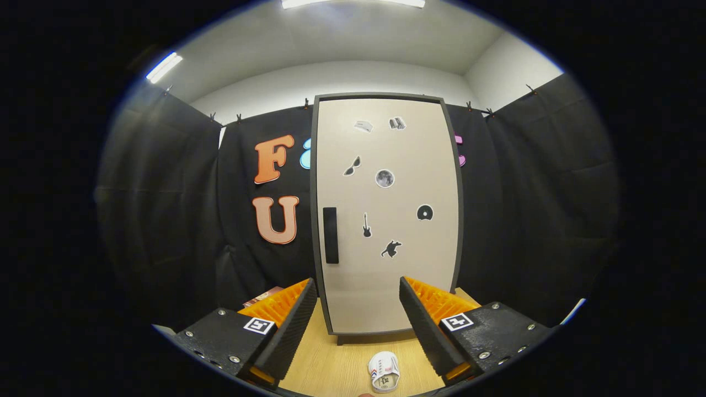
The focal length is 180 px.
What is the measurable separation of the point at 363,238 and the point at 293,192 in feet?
2.15

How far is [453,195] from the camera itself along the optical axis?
0.41 meters

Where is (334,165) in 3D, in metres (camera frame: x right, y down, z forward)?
(-0.054, -0.108, 0.408)

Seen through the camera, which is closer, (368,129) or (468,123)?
(368,129)

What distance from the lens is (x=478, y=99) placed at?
1278mm

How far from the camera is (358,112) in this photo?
411mm

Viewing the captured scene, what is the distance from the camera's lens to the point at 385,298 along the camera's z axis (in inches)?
16.49

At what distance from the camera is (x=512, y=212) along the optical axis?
0.83m

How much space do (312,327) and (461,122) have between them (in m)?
1.57

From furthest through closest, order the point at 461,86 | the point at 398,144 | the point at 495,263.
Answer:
1. the point at 461,86
2. the point at 495,263
3. the point at 398,144

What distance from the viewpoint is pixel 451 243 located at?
407mm

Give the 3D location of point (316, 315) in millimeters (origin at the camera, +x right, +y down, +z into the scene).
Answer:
(-187, 579, 668)

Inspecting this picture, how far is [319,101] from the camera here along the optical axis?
0.41 metres

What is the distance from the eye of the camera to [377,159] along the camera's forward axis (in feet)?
1.34

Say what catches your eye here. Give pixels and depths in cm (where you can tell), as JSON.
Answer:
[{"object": "wooden table", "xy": [331, 364]}, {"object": "shoe cabinet", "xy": [386, 220], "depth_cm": 40.9}, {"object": "black vertical handle", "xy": [330, 235], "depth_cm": 39.8}, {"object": "small white shoe", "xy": [384, 372]}]

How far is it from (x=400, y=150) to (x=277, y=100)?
1277mm

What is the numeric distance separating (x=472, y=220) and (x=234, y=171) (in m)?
1.50
